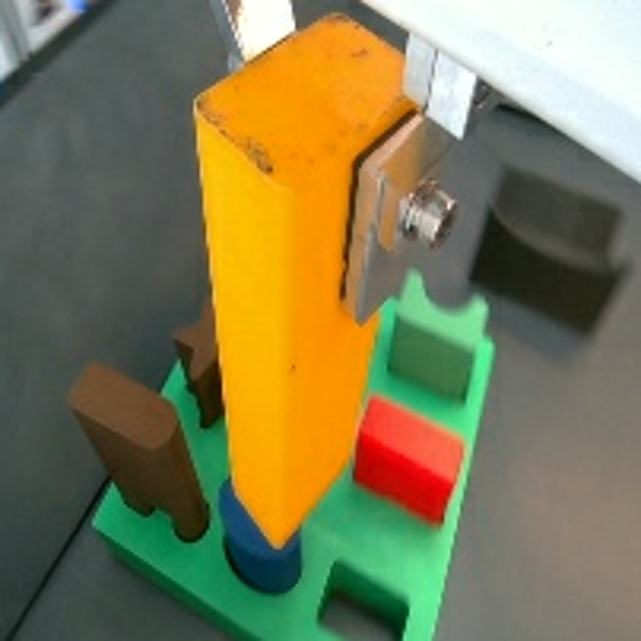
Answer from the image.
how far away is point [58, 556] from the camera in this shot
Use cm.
36.3 cm
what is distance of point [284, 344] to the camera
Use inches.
5.5 in
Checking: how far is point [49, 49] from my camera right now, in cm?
41.9 cm
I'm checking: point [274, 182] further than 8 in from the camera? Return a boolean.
False
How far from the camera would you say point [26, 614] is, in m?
0.346 m
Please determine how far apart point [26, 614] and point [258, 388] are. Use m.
0.306 m
